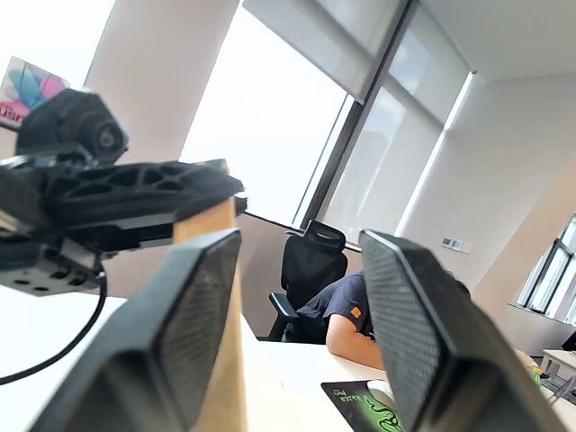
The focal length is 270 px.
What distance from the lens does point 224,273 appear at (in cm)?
8.8

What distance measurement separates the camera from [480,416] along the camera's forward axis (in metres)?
0.052

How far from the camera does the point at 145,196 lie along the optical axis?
136 mm

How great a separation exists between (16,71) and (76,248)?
65.20 inches

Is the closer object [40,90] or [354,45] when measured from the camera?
[40,90]

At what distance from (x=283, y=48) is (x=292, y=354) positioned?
175.5cm

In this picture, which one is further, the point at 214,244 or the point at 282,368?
the point at 282,368

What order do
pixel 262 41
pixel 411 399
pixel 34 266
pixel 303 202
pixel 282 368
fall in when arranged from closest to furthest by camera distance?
pixel 411 399 → pixel 34 266 → pixel 282 368 → pixel 262 41 → pixel 303 202

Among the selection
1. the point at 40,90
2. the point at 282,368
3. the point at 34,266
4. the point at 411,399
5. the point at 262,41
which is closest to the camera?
the point at 411,399

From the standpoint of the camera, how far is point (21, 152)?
14.5 cm

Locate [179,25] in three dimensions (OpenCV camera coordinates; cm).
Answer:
(-55.1, -97.9, 132.0)

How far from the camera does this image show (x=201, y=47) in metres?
1.393

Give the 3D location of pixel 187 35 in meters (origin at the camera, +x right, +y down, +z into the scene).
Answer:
(-0.523, -0.951, 1.350)

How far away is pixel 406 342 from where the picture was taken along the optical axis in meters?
0.069

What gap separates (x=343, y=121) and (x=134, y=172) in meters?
2.142

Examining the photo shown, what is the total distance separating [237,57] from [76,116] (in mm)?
1728

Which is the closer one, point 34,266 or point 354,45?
point 34,266

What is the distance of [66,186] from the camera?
0.416ft

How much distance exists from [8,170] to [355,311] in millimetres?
972

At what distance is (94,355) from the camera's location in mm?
50

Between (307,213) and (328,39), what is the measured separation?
1180mm

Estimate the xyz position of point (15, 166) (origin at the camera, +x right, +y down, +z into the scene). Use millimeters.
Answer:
(-128, -29, 124)

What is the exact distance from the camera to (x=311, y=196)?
2130 millimetres
